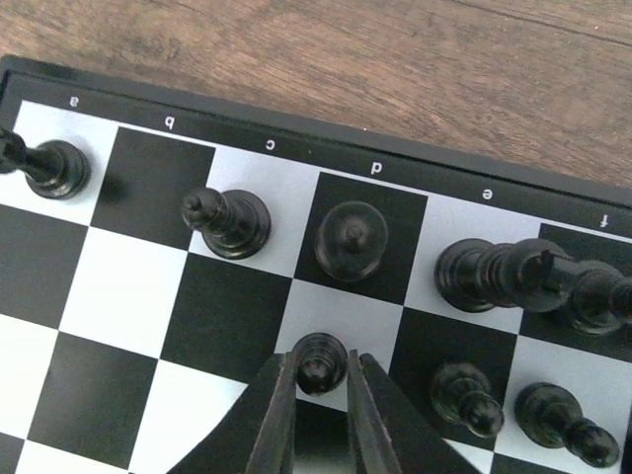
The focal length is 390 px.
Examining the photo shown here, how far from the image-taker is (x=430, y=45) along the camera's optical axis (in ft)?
0.428

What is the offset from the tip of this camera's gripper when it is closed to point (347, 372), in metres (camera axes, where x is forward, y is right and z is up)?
(0.001, 0.007, 0.000)

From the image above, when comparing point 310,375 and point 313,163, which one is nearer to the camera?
point 310,375

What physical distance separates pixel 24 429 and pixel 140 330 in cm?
4.4

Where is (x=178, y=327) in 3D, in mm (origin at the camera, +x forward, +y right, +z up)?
(109, -39, -26)

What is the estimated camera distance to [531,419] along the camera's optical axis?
9.6 cm

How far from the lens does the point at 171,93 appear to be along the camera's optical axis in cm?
11.6

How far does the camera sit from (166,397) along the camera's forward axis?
10.8 cm

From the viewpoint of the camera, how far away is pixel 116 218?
11.4cm

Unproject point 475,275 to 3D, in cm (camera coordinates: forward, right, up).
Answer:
(8.3, 3.5, -0.8)

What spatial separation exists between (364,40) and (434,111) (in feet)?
0.113

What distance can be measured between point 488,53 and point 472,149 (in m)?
0.034

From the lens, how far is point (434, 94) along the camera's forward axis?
0.129 meters

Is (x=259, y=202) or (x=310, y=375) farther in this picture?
(x=259, y=202)

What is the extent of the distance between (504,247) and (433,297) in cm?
3.4

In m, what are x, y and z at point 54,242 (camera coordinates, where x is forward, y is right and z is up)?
(0.114, -0.078, -0.002)

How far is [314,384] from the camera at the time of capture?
2.87 inches

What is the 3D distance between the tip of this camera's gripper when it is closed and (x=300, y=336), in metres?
0.015

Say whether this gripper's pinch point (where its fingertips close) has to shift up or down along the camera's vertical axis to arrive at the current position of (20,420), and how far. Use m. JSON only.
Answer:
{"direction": "down", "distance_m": 0.018}

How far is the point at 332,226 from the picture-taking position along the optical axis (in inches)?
2.81

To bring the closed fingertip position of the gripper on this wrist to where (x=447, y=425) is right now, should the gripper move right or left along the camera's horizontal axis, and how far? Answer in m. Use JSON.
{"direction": "right", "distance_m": 0.034}

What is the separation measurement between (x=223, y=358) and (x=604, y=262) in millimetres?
108

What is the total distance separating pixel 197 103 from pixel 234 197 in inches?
1.41

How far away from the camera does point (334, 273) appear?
99 millimetres
